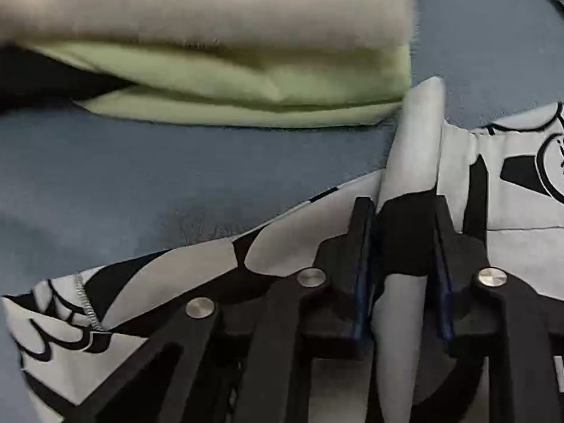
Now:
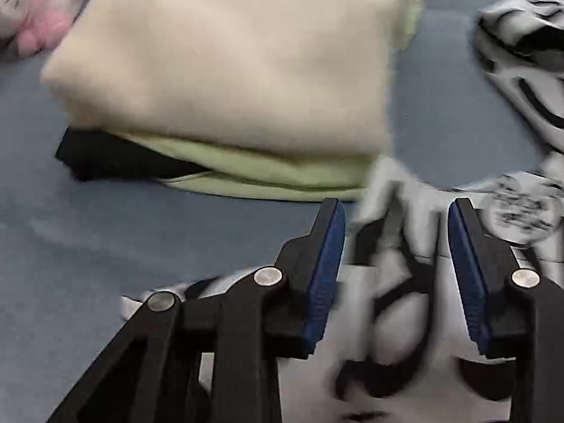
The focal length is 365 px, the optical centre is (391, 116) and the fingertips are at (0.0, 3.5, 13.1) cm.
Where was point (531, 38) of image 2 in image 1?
out of view
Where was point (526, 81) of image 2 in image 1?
out of view
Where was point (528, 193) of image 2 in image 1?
out of view
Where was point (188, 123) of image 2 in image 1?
[107, 17]
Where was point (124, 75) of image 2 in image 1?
out of view
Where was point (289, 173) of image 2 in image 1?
[250, 83]
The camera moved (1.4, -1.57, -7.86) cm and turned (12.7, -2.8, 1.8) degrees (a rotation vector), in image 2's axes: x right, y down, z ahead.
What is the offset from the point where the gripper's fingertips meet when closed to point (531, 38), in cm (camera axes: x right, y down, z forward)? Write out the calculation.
Same point in image 1: out of view, so can't triangulate
Depth by eye ≈ 28.1 cm
Right of the camera ≈ 11.5 cm
Down from the camera ≈ -6.5 cm
Offset = (right, down, depth) - fingertips = (11.5, -6.5, 28.1) - (0.0, 3.5, 13.1) = (11.5, -10.0, 15.0) cm
Would the fingertips close on that exact spot? no
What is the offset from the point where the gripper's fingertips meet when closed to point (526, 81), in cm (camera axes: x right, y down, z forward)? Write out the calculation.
Same point in image 1: out of view, so can't triangulate
Depth by eye ≈ 27.7 cm
Right of the camera ≈ 10.8 cm
Down from the camera ≈ -2.8 cm
Offset = (right, down, depth) - fingertips = (10.8, -2.8, 27.7) - (0.0, 3.5, 13.1) = (10.8, -6.3, 14.6) cm
Would the fingertips close on that exact spot? no
